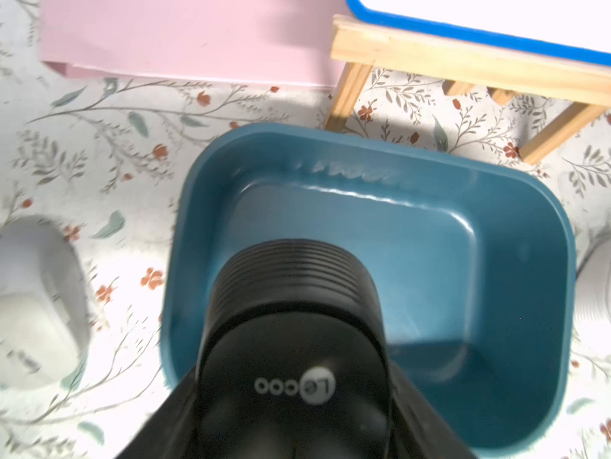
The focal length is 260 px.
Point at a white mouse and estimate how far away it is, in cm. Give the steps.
Pixel: (20, 297)
Opposite edges: (9, 223), (31, 387)
Apparent span = sqrt((31 - 9)^2 + (387 - 223)^2) = 165 px
True span ≈ 10.7 cm
Distance = focal length * true span / apparent span = 260 * 10.7 / 165 = 16.9 cm
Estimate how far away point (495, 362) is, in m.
0.187
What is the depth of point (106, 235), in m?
0.198
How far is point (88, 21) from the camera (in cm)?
18.6
